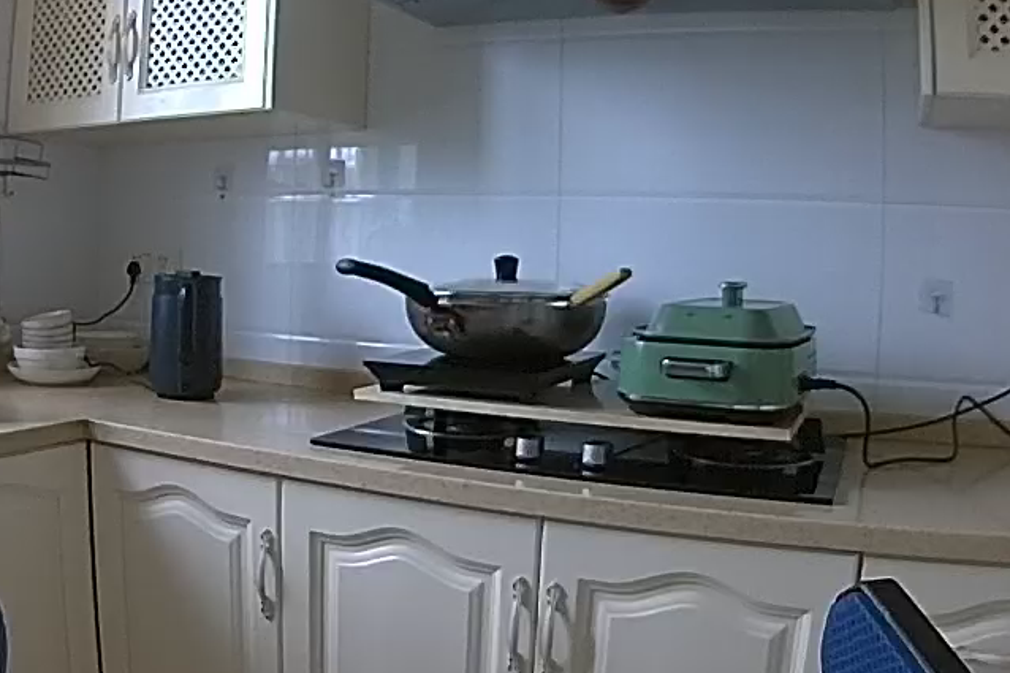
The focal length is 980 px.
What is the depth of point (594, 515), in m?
1.180
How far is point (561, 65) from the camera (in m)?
1.793
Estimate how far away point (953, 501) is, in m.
1.098
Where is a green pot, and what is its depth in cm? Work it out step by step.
Location: (730, 352)
Opposite edges: (714, 298), (714, 415)
Span in pixels = 415 - 298 = 117 px
Real span ~ 15.5 cm
Distance = focal length * real span / span in pixels = 980 * 15.5 / 117 = 129.8 cm
